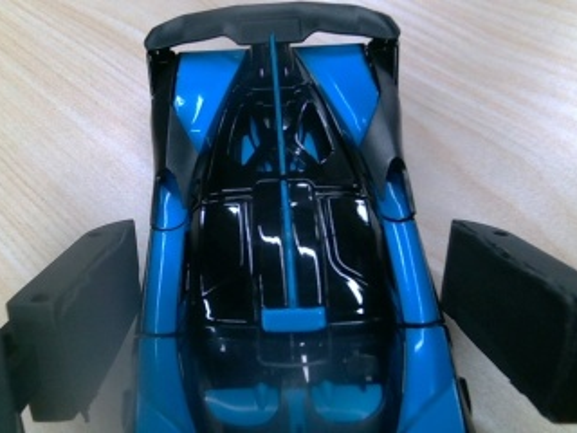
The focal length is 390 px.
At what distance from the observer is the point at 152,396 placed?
6.5 cm

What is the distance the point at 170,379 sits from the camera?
66 mm

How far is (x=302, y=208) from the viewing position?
0.250ft

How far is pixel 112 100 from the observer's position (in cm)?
13.5

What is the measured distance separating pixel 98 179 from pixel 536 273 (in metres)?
0.117

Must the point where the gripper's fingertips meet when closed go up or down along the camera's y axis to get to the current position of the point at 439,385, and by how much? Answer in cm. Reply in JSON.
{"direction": "down", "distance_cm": 2.2}

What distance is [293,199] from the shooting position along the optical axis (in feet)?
0.252

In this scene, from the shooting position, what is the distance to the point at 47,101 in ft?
0.441

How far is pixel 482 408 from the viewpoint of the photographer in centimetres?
9.8

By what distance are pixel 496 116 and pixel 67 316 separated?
0.140 metres

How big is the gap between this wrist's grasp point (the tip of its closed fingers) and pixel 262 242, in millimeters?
40

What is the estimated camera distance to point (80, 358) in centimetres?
6.3

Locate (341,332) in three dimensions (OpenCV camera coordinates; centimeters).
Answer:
(0.9, 2.1, 7.1)

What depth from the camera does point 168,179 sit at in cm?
8.1

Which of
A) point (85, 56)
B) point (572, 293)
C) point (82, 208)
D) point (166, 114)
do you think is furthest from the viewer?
point (85, 56)

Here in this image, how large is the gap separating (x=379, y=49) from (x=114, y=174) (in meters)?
0.086

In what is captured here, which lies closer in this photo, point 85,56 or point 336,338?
point 336,338

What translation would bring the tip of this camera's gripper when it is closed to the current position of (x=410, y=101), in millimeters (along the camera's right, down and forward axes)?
(43, -46, 27)

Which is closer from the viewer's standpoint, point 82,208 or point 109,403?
point 109,403

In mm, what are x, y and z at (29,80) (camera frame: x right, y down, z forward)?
(-97, -51, 139)

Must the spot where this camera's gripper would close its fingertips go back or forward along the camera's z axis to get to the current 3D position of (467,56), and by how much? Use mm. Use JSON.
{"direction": "forward", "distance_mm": 37}

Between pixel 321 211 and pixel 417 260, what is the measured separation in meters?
0.020

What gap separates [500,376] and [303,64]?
0.088 meters

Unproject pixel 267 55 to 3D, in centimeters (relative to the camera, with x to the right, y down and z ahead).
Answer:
(-0.5, -3.7, 8.8)

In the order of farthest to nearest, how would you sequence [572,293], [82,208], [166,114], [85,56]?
1. [85,56]
2. [82,208]
3. [166,114]
4. [572,293]

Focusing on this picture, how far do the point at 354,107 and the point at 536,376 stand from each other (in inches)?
2.36

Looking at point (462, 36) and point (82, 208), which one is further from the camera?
point (462, 36)
